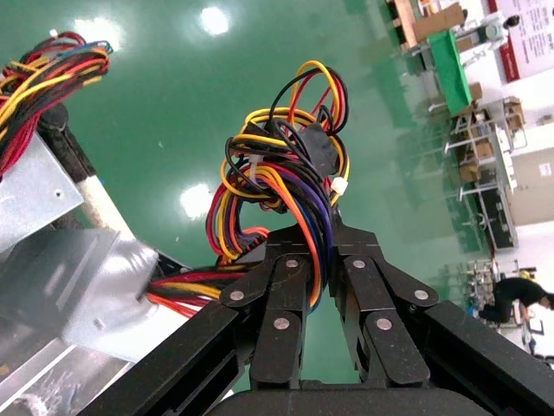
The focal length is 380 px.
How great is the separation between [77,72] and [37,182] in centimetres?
7.7

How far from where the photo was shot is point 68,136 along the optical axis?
1.144 ft

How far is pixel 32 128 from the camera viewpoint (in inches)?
9.54

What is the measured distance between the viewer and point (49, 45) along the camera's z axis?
29.2 centimetres

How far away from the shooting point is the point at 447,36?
4717 millimetres

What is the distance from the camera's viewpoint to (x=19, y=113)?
23.0cm

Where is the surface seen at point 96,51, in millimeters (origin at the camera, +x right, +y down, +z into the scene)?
(-129, -112, 276)

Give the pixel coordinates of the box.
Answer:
(75, 286)

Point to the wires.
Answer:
(287, 165)

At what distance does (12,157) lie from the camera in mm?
236

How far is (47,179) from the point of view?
0.254 meters

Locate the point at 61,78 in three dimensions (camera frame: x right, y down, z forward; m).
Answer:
(-0.135, -0.082, 0.243)

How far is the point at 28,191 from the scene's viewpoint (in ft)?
0.800
